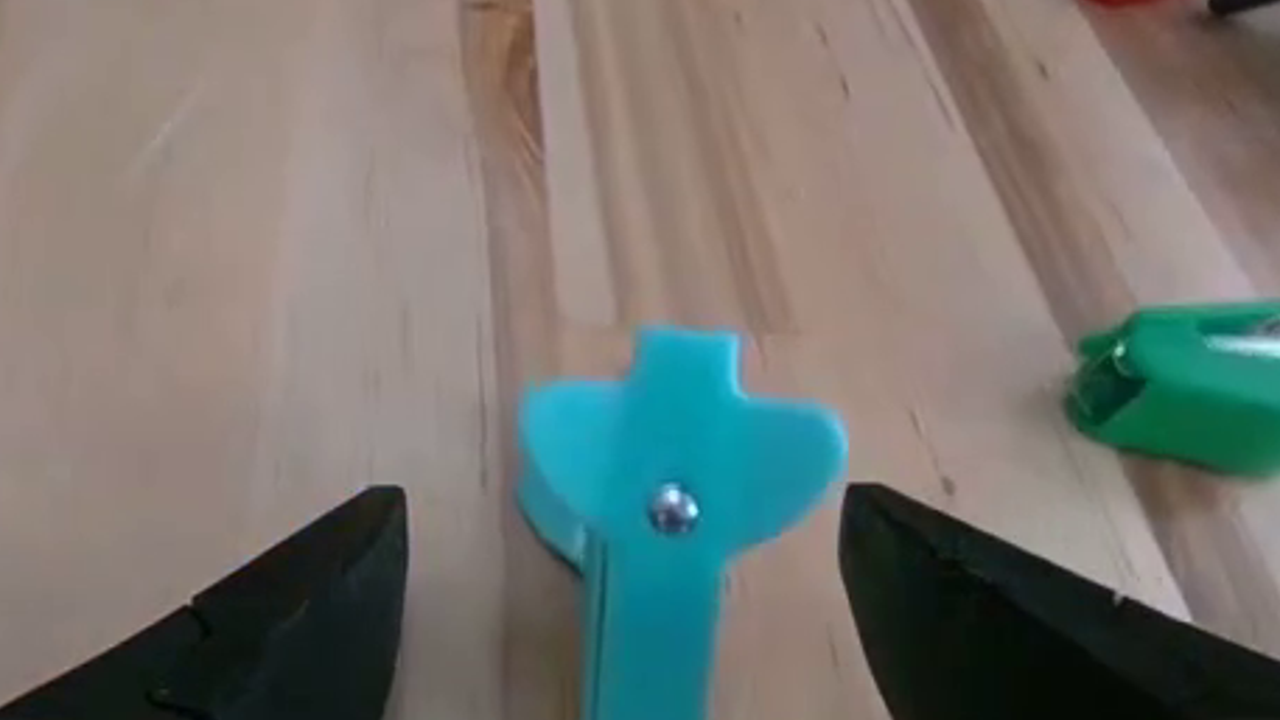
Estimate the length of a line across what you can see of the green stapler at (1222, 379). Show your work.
Physical span ≈ 2.7 cm
Opposite edges: (1222, 303), (1222, 474)
Span in pixels = 474 − 303 = 171 px
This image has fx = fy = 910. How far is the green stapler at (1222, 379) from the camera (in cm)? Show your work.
Depth = focal length × physical span / span in pixels = 910 × 2.7 / 171 = 14.4 cm
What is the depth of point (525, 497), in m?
0.126
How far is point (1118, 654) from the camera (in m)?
0.064
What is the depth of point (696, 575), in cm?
9.1
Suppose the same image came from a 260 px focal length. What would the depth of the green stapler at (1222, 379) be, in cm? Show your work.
Depth = focal length × physical span / span in pixels = 260 × 2.7 / 171 = 4.1 cm
